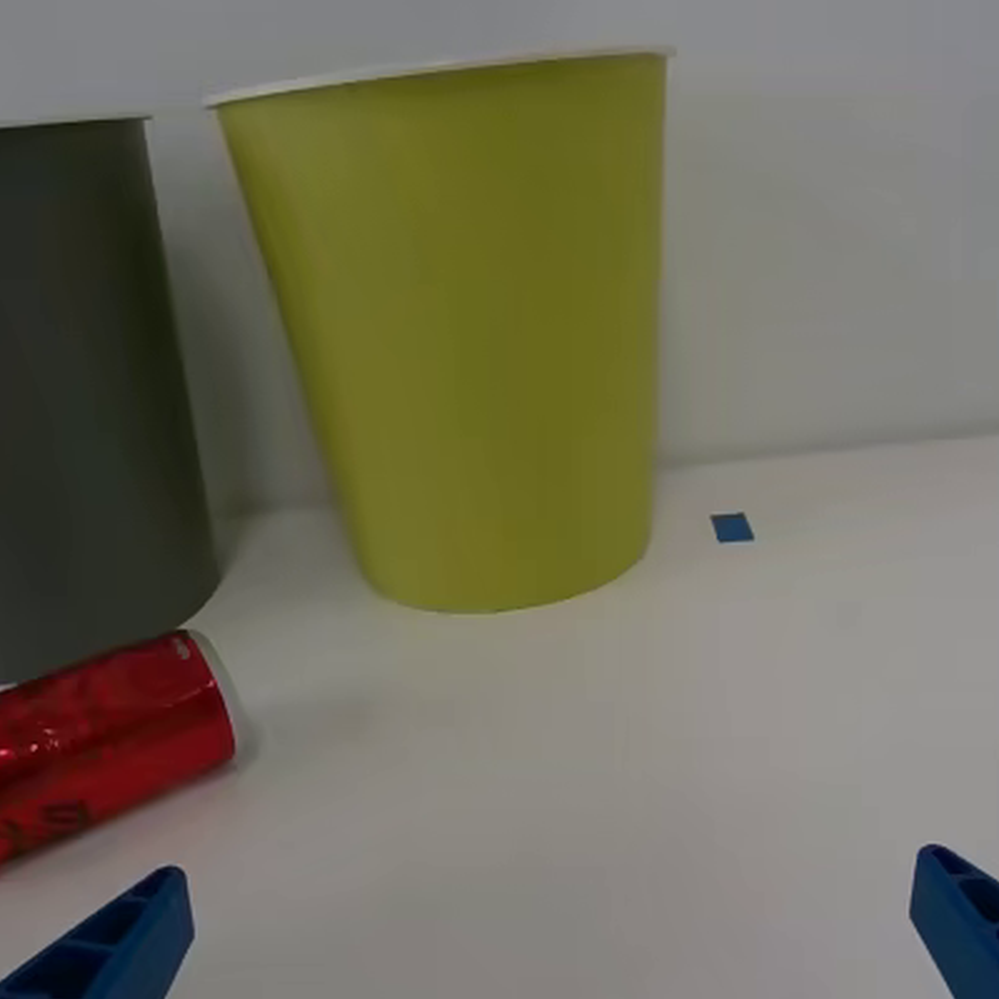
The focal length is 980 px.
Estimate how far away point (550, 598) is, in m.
0.466
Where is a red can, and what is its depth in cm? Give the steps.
Location: (71, 750)
Edge pixels: (51, 678), (105, 820)
Span in the image = sqrt((105 - 51)**2 + (820 - 678)**2) = 152 px
Actual span ~ 5.3 cm
Depth = focal length * actual span / span in the image = 980 * 5.3 / 152 = 34.2 cm
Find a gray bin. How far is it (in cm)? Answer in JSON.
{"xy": [61, 388], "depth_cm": 40.5}
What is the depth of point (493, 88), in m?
0.348
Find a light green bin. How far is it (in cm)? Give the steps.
Location: (470, 328)
Edge pixels: (438, 71), (490, 613)
Span in the image = sqrt((490 - 438)**2 + (613 - 71)**2) = 544 px
Actual span ~ 22.7 cm
Depth = focal length * actual span / span in the image = 980 * 22.7 / 544 = 40.9 cm
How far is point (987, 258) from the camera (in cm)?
57.1
